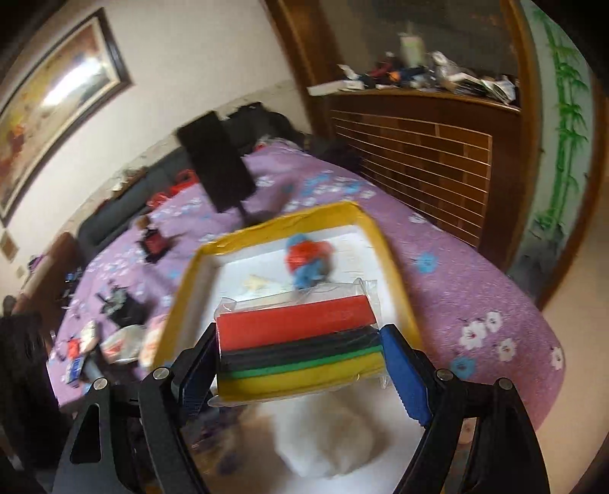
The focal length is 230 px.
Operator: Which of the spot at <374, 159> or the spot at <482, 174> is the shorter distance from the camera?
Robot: the spot at <482, 174>
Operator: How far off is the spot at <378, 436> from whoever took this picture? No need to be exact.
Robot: 12 centimeters
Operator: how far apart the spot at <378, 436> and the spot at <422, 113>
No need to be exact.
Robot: 90 centimeters
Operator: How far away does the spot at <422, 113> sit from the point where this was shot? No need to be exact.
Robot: 62 centimeters
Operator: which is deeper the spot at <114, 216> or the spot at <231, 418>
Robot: the spot at <114, 216>
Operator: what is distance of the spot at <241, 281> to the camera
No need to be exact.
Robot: 29 centimeters
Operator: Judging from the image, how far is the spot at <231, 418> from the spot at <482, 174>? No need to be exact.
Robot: 89 centimeters
